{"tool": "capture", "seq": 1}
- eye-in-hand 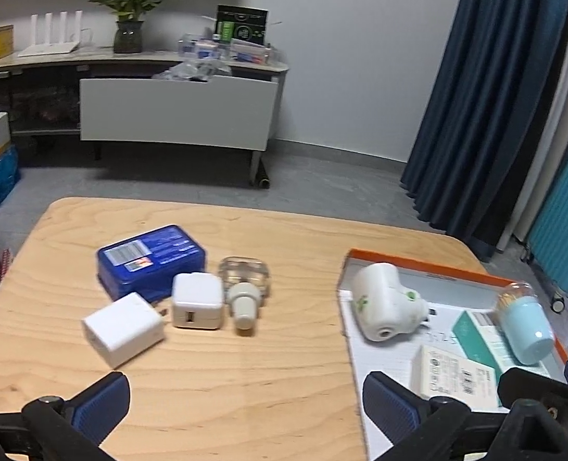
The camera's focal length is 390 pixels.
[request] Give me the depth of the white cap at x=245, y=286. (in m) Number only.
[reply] 0.318
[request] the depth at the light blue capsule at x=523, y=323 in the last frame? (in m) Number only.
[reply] 0.298
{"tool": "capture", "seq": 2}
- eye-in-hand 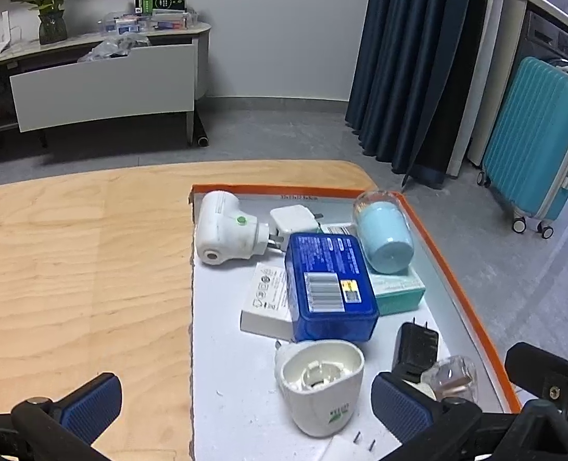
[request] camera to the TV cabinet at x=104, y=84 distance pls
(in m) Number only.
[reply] 1.063
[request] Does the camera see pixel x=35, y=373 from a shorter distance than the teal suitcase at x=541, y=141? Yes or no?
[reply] Yes.
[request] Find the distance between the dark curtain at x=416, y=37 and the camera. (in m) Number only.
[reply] 1.217
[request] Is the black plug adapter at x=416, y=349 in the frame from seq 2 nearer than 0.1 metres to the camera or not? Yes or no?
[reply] No.
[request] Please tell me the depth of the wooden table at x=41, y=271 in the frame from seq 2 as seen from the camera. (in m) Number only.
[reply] 0.311
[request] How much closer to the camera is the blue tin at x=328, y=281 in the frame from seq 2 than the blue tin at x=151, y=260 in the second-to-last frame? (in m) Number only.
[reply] 0.042
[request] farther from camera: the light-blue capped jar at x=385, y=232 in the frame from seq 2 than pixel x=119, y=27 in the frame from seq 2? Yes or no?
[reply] No.
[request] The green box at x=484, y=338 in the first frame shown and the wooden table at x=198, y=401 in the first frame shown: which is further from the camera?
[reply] green box
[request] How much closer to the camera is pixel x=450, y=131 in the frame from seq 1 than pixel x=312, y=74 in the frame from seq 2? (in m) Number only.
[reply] 0.346
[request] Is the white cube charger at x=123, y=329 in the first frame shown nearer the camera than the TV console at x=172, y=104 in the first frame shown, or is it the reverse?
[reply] white cube charger
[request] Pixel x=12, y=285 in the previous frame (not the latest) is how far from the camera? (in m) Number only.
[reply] 0.290
